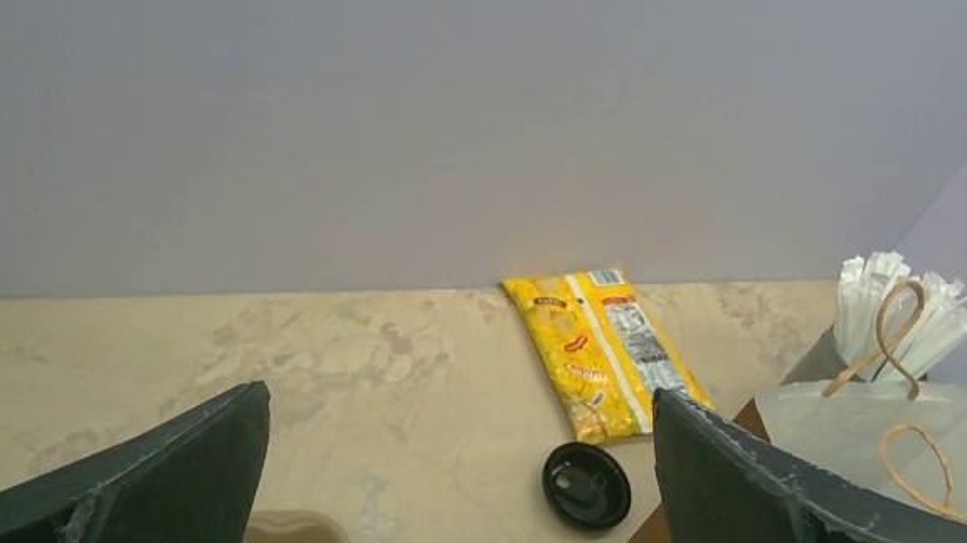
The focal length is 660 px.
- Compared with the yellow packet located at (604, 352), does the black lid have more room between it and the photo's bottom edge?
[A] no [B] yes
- [A]
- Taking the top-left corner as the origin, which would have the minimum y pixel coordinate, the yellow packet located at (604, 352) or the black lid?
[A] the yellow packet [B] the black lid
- [A]
